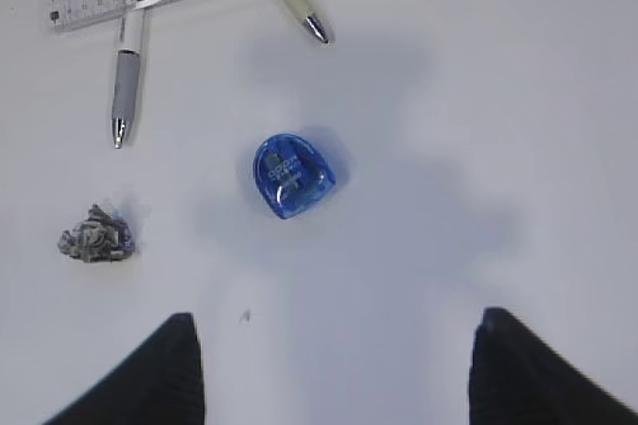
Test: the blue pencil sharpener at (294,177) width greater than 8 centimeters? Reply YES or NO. NO.
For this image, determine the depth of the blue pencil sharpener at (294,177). Around 31.6 centimeters.
